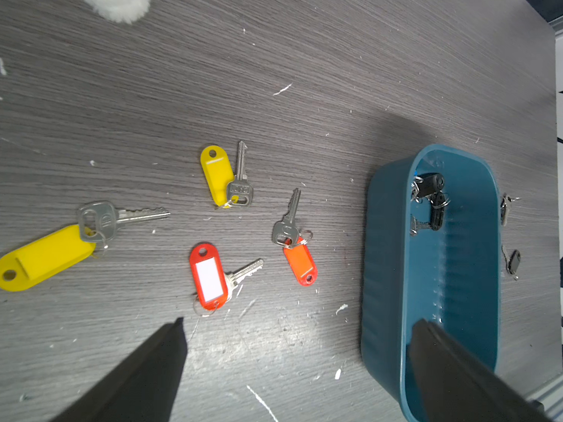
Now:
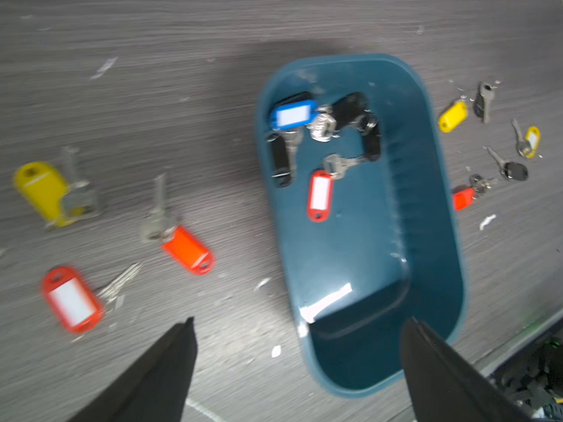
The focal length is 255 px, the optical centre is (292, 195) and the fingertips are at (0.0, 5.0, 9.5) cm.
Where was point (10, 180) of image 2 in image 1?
[196, 154]
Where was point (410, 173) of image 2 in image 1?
[464, 248]
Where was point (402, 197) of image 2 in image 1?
[451, 267]
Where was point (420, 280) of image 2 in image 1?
[452, 340]
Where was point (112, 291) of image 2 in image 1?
[238, 278]
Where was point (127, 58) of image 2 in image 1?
[299, 88]
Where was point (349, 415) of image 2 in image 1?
out of view
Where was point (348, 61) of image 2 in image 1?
[460, 154]
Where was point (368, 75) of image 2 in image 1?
[459, 166]
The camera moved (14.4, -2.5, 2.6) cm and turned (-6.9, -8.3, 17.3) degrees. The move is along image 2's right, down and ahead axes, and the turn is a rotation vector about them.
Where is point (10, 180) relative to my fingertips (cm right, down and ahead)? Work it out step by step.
In image 1: (196, 154)
Lens distortion: small
Corrected for the turn = (196, 154) rotated by (6.9, 8.3, -17.3) degrees = (222, 149)
Shift in x = 222 - 10 = 212 px
Pixels from centre = 222 - 292 = -70 px
Depth = (focal length × move right - pixels from centre × move ahead) / shift = (255 × 14.4 - (-70) × 2.6) / 212 = (3672 - (-182)) / 212 = 3854 / 212 = 18.2 cm
Right of the camera = (x - centre x) × depth / focal length = (10 - 292) × 18.2 / 255 = -20.1 cm
Down from the camera = (y - centre y) × depth / focal length = (180 - 195) × 18.2 / 255 = -1.1 cm
From the fingertips = (right, down, depth) - fingertips = (-20.1, -1.1, 18.2) - (0.0, 5.0, 9.5) = (-20.1, -6.1, 8.7) cm
Between the fingers? no
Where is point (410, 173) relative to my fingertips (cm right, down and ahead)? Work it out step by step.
In image 1: (464, 248)
Lens distortion: small
Corrected for the turn = (464, 248) rotated by (6.9, 8.3, -17.3) degrees = (527, 156)
Shift in x = 527 - 410 = 117 px
Pixels from centre = 527 - 292 = 235 px
Depth = (focal length × move right - pixels from centre × move ahead) / shift = (255 × 14.4 - 235 × 2.6) / 117 = (3672 - 611) / 117 = 3061 / 117 = 26.2 cm
Right of the camera ≈ 12.1 cm
Down from the camera ≈ -2.1 cm
From the fingertips = (right, down, depth) - fingertips = (12.1, -2.1, 26.2) - (0.0, 5.0, 9.5) = (12.1, -7.1, 16.7) cm
Between the fingers? no
